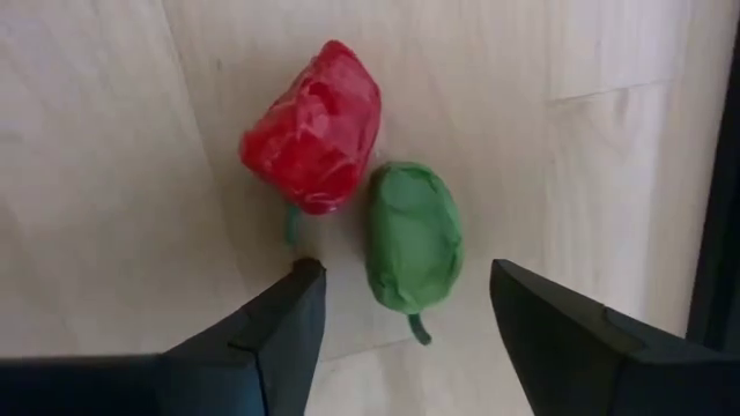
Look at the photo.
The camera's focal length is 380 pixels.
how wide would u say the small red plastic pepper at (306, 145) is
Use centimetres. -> 3 cm
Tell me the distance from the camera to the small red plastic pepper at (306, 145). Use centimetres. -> 7 cm
